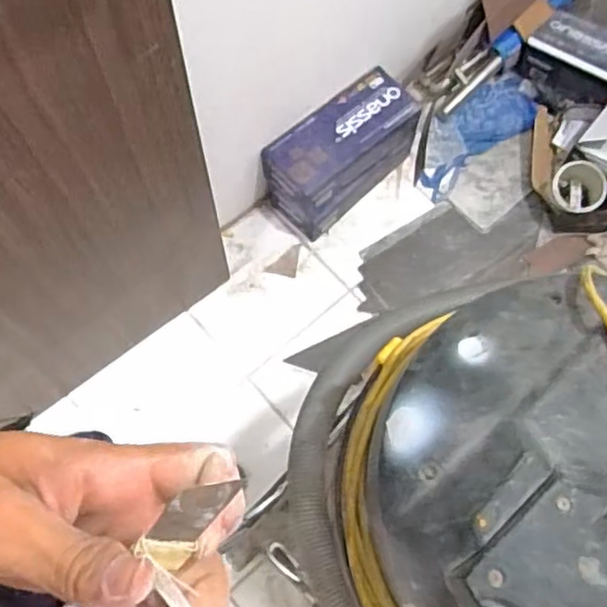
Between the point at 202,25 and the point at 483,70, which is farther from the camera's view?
the point at 483,70

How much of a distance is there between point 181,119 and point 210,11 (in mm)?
290

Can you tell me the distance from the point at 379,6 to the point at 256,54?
35.5cm

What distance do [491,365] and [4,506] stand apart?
1.347 ft

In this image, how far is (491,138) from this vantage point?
1.729 meters

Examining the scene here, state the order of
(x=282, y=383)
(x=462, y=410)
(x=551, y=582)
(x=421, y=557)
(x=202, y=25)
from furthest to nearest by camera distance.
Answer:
(x=282, y=383), (x=202, y=25), (x=462, y=410), (x=421, y=557), (x=551, y=582)

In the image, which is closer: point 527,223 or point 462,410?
point 462,410

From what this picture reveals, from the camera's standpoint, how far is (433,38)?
1.668 meters

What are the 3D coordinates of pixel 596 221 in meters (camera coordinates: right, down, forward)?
(0.686, -0.193, 1.568)

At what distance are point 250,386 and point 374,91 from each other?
719mm

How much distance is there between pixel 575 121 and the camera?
1678 millimetres

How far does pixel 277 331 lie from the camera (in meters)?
1.566

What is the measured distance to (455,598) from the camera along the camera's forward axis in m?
0.465

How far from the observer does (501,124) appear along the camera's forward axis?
175.0 cm

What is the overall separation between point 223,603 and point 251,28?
3.851ft

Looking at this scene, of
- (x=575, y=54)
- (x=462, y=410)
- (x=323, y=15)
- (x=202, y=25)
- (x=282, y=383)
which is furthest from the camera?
(x=575, y=54)

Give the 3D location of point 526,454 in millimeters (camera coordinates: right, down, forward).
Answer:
(156, 105, 467)

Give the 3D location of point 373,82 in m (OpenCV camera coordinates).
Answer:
(0.161, -0.505, 1.556)

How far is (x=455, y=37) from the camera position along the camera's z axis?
170.5cm

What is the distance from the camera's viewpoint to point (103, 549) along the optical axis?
232mm

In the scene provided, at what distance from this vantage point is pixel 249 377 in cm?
151.0

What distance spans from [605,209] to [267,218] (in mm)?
792

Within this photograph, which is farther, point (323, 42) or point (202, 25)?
point (323, 42)
